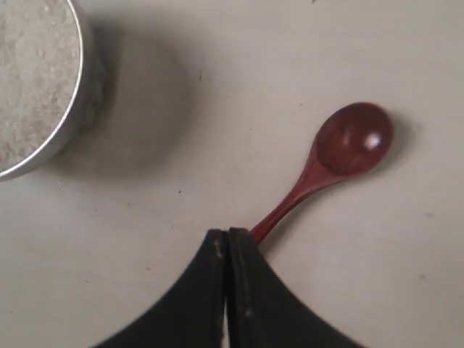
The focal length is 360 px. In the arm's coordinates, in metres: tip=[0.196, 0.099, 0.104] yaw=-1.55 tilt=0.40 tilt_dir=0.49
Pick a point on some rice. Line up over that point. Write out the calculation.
Rice: pixel (39, 38)
Where the gripper would land: (260, 208)
Error right in the picture ≈ -0.128 m
Error up in the picture ≈ 0.100 m
Picture right, in the arm's axes = (cos(yaw), sin(yaw)) = (cos(-1.55), sin(-1.55)) = (0.021, -1.000)
Picture up, in the arm's axes = (-sin(yaw), cos(yaw)) = (1.000, 0.021)
Move = error right · picture right + error up · picture up = -0.128 · (0.021, -1.000) + 0.100 · (1.000, 0.021) = (0.097, 0.130) m
New position = tip + move = (0.196, 0.099) + (0.097, 0.130) = (0.293, 0.229) m
Length of the move = √(0.097² + 0.130²) = 0.162 m
Lined up before moving (within 0.02 m)? 0.162 ≥ 0.02, so no
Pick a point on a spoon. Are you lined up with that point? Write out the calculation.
Spoon: pixel (355, 138)
Where the gripper would land: (260, 208)
Error right in the picture ≈ 0.056 m
Error up in the picture ≈ 0.046 m
Picture right, in the arm's axes = (cos(yaw), sin(yaw)) = (cos(-1.55), sin(-1.55)) = (0.021, -1.000)
Picture up, in the arm's axes = (-sin(yaw), cos(yaw)) = (1.000, 0.021)
Move = error right · picture right + error up · picture up = 0.056 · (0.021, -1.000) + 0.046 · (1.000, 0.021) = (0.047, -0.055) m
New position = tip + move = (0.196, 0.099) + (0.047, -0.055) = (0.243, 0.044) m
Length of the move = √(0.047² + (-0.055)²) = 0.072 m
Lined up (within 0.02 m)? 0.072 ≥ 0.02, so no
